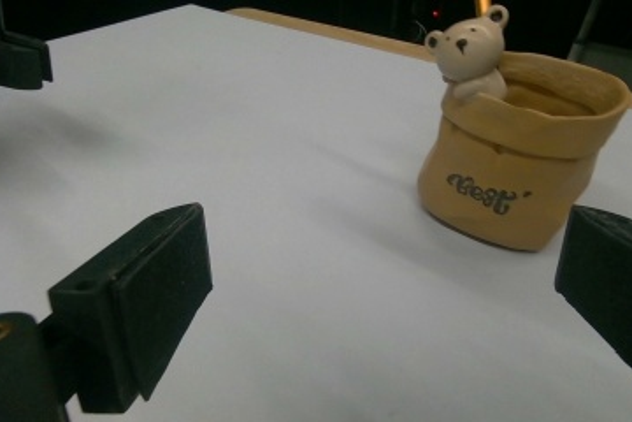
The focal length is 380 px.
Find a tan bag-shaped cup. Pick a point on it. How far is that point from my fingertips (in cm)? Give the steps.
Where the fingertips would meet: pixel (382, 232), depth ≈ 11.2 cm
Tan bag-shaped cup: pixel (506, 171), depth ≈ 16.8 cm
Ahead = object depth − fingertip depth = 16.8 − 11.2 = 5.6 cm
Right of the fingertips ≈ 5.9 cm
Down from the fingertips ≈ -2.4 cm
Total distance = √(ahead² + right² + down²) = √(5.6² + 5.9² + (-2.4)²) = 8.5 cm
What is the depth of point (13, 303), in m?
0.176
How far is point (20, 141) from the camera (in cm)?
28.1
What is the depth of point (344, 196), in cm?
23.4
